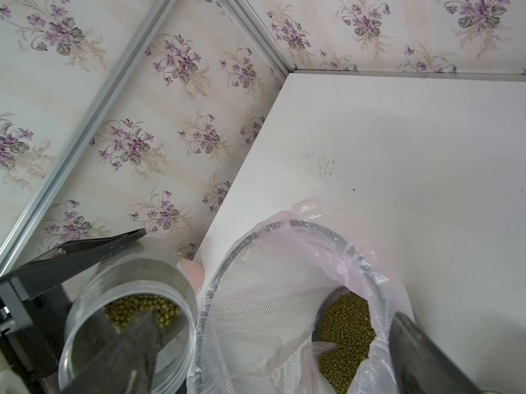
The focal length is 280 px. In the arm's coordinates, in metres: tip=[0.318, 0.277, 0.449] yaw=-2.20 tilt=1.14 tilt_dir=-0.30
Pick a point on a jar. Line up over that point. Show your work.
Jar: pixel (144, 269)
Spot straight below the gripper: (450, 355)
Error right in the picture ≈ -0.106 m
Error up in the picture ≈ 0.035 m
Picture right, in the arm's axes = (cos(yaw), sin(yaw)) = (cos(-2.20), sin(-2.20)) = (-0.589, -0.808)
Picture up, in the arm's axes = (-sin(yaw), cos(yaw)) = (0.808, -0.589)
Move = error right × picture right + error up × picture up = -0.106 × (-0.589, -0.808) + 0.035 × (0.808, -0.589) = (0.091, 0.065) m
New position = tip + move = (0.318, 0.277) + (0.091, 0.065) = (0.409, 0.342) m
Length of the move = √(0.091² + 0.065²) = 0.112 m
Lined up before the move (within 0.02 m)? 0.112 ≥ 0.02, so no
